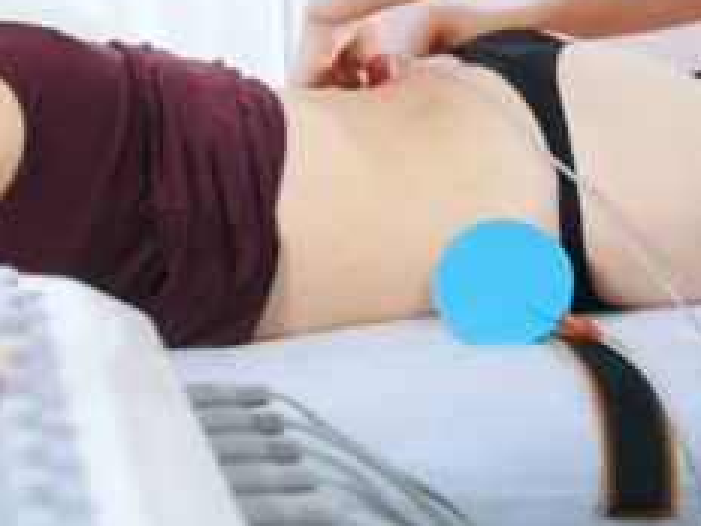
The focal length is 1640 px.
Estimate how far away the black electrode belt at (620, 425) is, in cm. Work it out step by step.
Edge pixels: (599, 337), (651, 520)
Physical size ≈ 12.4 cm
Size in the image = √((651 − 599)² + (520 − 337)²) = 190 px
Distance from the camera = focal length × physical size / size in the image = 1640 × 12.4 / 190 = 107.0 cm
